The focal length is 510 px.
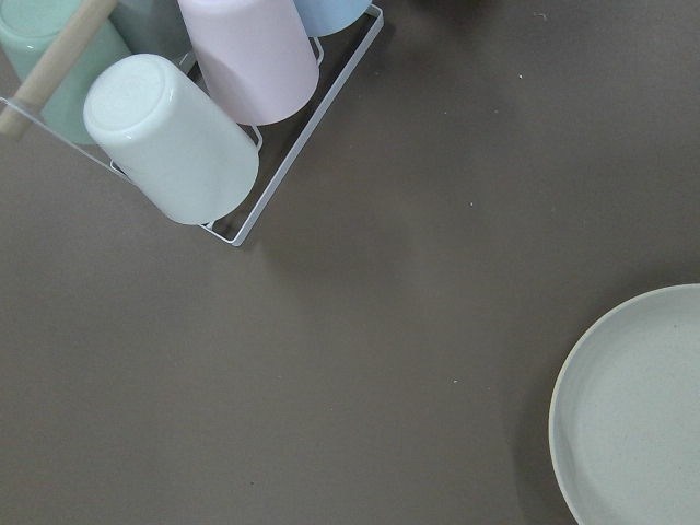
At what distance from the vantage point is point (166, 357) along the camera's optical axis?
0.403 metres

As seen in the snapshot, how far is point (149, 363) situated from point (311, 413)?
13.7 cm

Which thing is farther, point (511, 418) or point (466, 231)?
point (466, 231)

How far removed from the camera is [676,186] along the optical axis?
0.372 m

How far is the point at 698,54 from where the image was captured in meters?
0.386

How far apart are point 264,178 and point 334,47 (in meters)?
0.126

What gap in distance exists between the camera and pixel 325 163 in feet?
1.355

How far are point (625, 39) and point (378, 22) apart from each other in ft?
0.636

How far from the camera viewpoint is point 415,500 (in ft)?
1.182

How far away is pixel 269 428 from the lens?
383mm

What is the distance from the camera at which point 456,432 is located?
0.364m

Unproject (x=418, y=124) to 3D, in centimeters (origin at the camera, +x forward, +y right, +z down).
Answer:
(40.7, 5.4, -11.3)

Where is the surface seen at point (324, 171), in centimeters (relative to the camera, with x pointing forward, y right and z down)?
(41.2, -2.1, -7.6)

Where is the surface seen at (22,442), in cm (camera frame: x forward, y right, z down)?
(40.8, -26.5, 14.3)

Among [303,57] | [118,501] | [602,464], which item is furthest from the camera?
[118,501]

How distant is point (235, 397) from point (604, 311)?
0.918 feet

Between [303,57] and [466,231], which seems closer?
[303,57]

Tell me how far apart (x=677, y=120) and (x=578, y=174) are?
0.084 meters

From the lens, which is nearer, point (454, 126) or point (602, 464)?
point (602, 464)

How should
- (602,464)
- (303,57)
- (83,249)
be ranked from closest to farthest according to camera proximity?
1. (303,57)
2. (602,464)
3. (83,249)

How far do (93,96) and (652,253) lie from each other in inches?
14.79

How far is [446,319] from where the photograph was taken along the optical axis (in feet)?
1.243

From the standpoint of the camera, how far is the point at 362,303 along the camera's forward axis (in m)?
0.389
